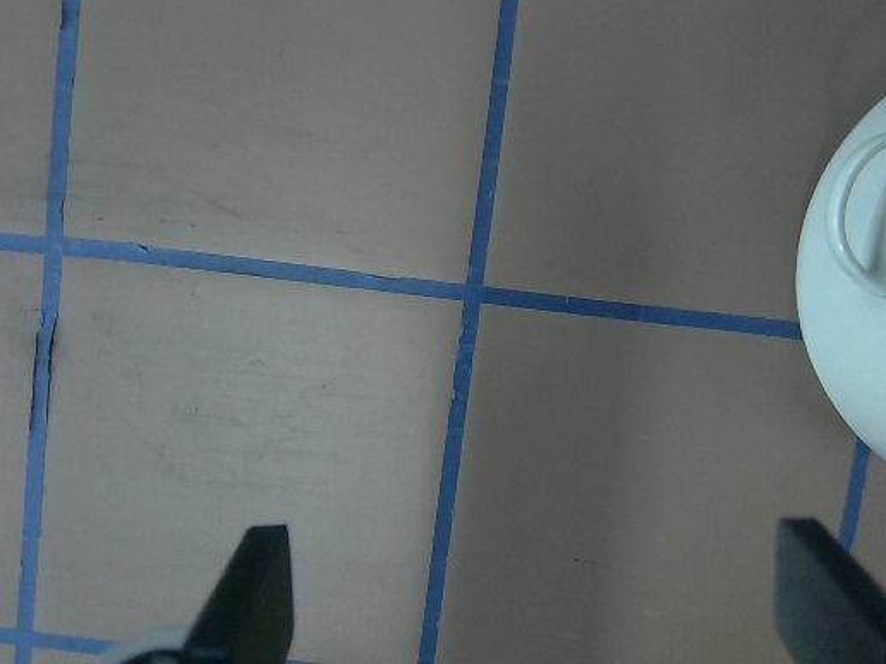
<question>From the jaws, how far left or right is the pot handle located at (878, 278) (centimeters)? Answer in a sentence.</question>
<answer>The lateral move that lines the hand up with the pot handle located at (878, 278) is 17.2 cm to the right.</answer>
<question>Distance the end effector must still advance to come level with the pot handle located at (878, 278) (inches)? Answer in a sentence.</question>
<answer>Measured along the approach axis, the fingertips are short of the pot handle located at (878, 278) by 7.7 in.</answer>
